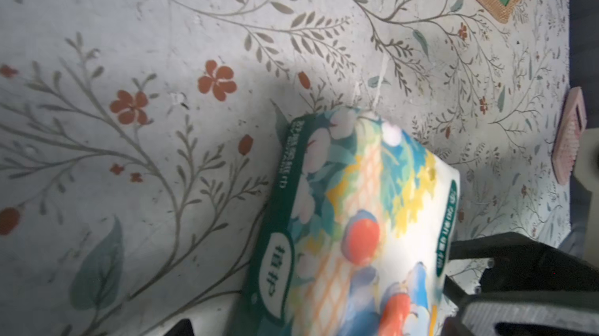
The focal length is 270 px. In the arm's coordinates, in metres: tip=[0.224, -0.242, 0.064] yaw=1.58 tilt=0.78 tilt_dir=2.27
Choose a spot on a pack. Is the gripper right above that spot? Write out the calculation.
Pack: at (347, 247)
Where the gripper would land: (316, 331)
Offset right in the image ~ 0.011 m
Offset up in the image ~ 0.027 m
Image right, in the arm's axes = (cos(yaw), sin(yaw)) = (cos(1.58), sin(1.58)) = (-0.009, 1.000)
Image up, in the arm's axes = (-sin(yaw), cos(yaw)) = (-1.000, -0.009)
Move = offset right * image right + offset up * image up = 0.011 * (-0.009, 1.000) + 0.027 * (-1.000, -0.009) = (-0.027, 0.011) m
Goal = tip + move = (0.224, -0.242) + (-0.027, 0.011) = (0.197, -0.231) m
Distance to move = sqrt((-0.027)**2 + 0.011**2) = 0.029 m
Lined up (within 0.02 m)? 0.029 >= 0.02, so no
